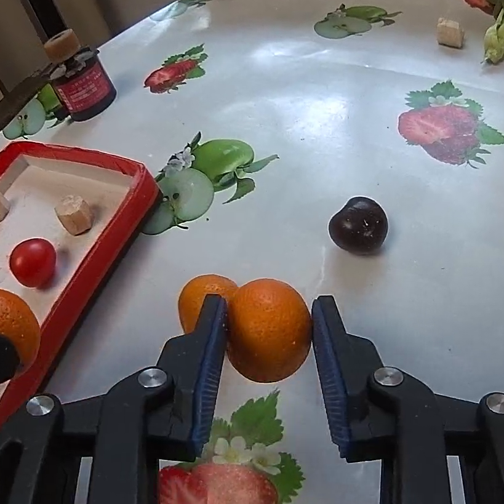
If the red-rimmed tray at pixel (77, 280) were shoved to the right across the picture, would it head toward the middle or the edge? the middle
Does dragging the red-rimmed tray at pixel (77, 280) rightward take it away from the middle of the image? no
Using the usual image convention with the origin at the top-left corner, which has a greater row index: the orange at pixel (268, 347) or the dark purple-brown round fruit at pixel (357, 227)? the orange
